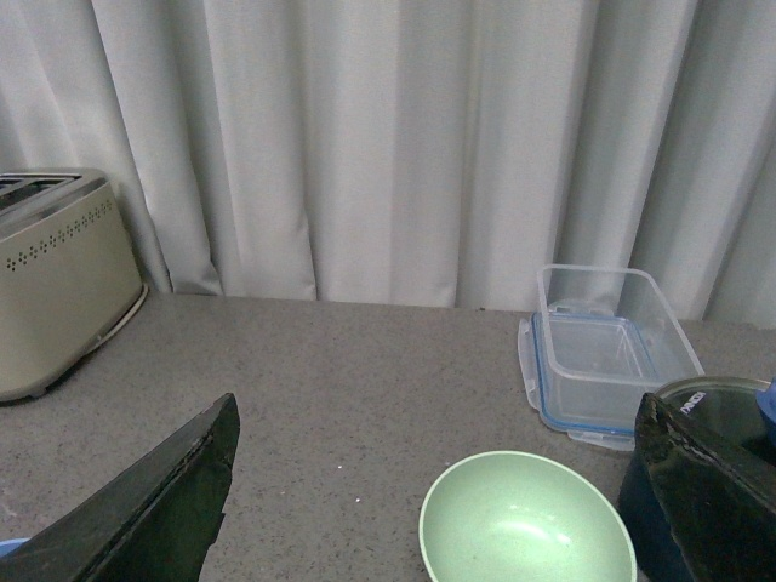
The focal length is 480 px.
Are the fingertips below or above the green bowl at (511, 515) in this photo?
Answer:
above
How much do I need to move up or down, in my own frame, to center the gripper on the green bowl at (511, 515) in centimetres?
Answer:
down by 25.3 centimeters
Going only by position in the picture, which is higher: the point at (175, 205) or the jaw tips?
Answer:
the point at (175, 205)
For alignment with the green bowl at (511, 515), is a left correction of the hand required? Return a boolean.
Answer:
false
